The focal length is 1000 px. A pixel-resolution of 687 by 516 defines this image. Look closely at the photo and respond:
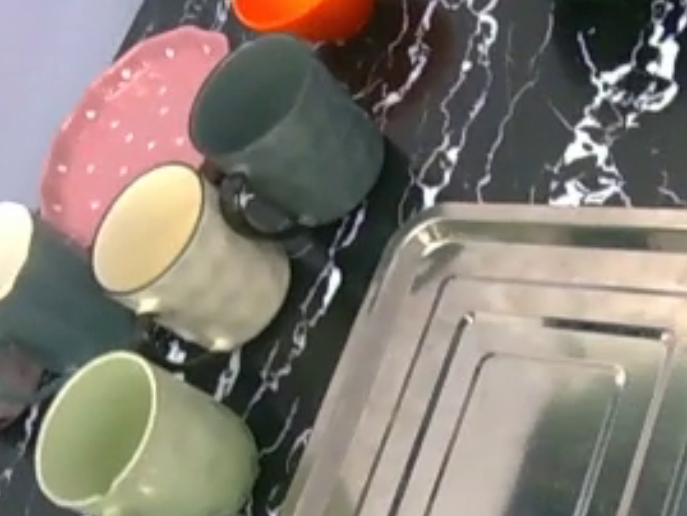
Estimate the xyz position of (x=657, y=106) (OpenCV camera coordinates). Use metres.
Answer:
(0.174, -0.085, 0.551)

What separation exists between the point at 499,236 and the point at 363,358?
10.4cm

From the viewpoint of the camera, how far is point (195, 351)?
67.8 centimetres

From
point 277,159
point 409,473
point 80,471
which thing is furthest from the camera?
point 277,159

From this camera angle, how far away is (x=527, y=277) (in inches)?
21.40

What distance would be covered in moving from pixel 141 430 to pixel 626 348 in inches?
10.97

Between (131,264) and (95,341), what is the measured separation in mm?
77

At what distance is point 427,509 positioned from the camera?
1.656 feet

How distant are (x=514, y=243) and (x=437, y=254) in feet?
0.167

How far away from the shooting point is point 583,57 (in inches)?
23.75

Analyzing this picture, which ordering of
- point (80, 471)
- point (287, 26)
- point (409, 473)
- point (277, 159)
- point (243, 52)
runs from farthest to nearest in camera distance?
point (287, 26) > point (243, 52) > point (277, 159) > point (80, 471) > point (409, 473)

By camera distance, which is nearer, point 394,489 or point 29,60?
point 394,489

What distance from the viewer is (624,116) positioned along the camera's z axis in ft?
1.844

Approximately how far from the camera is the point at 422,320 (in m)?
0.572

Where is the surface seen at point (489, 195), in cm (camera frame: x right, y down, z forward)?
(8.6, -3.6, 59.2)

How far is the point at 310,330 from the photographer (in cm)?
62.5

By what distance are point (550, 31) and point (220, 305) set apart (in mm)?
261

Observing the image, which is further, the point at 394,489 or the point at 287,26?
the point at 287,26

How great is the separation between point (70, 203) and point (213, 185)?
25.0cm

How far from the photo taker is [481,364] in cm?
53.3

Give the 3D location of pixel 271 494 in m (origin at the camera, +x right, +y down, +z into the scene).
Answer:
(-0.041, 0.135, 0.577)

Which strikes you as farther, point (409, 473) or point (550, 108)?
point (550, 108)

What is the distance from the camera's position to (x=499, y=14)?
0.669 metres
